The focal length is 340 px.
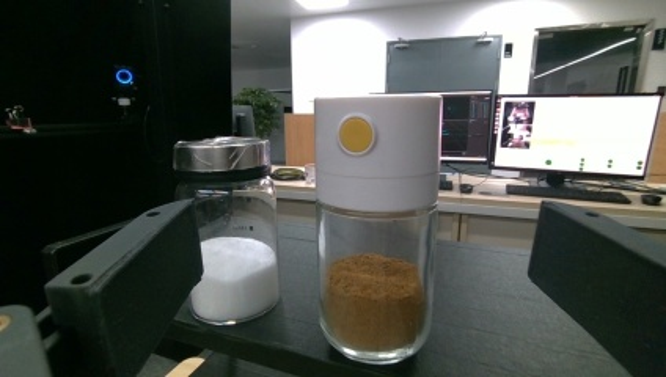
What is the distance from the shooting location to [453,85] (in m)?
3.032

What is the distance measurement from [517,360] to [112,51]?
1.712 m

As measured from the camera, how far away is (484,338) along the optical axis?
0.201 metres

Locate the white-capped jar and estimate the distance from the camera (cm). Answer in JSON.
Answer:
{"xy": [377, 228], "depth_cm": 15.7}

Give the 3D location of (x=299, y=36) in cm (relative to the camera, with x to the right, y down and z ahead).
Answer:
(-35.5, -161.2, 363.4)

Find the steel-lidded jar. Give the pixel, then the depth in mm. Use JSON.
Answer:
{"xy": [228, 231], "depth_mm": 204}

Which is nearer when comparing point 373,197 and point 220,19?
point 373,197

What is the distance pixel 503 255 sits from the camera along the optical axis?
30.8 cm

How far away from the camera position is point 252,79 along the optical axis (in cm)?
450.8

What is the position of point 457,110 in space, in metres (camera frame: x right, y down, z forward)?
(0.621, -0.384, 1.692)

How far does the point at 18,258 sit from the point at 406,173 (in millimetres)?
1340

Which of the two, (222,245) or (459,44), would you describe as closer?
(222,245)

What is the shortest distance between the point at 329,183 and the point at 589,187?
183.4 centimetres

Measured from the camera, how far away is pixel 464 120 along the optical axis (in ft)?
5.538

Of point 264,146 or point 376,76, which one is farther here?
point 376,76

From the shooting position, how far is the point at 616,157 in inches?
57.78

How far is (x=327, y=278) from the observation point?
176 mm

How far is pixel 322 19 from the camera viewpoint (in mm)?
3477

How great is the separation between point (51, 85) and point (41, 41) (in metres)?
0.146
